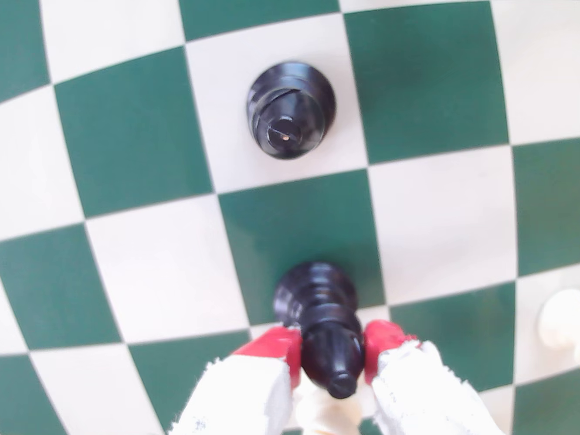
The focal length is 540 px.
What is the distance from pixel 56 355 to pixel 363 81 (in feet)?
0.40

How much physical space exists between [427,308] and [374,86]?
0.06 metres

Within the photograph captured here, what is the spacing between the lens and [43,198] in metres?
0.13

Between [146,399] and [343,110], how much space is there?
0.338ft

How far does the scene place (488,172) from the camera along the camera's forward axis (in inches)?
5.05

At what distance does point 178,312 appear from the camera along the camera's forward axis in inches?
5.60

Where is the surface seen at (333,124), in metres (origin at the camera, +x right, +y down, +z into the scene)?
(0.010, -0.022, 0.126)

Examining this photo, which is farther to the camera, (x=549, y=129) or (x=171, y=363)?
(x=171, y=363)

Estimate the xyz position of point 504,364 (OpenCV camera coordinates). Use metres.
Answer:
(0.064, 0.044, 0.146)

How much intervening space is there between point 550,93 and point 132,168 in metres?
0.11

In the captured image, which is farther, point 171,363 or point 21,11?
point 171,363

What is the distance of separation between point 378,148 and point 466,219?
0.03 m

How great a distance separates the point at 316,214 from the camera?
0.436 ft

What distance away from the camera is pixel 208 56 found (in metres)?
0.12

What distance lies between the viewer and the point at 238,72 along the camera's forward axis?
0.12 meters

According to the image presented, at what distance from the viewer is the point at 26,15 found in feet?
0.38

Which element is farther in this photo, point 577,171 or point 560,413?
point 560,413

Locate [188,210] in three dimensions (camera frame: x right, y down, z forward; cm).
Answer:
(-2.5, -0.2, 13.3)

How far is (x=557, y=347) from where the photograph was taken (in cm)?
13.6

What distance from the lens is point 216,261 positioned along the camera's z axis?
0.14m
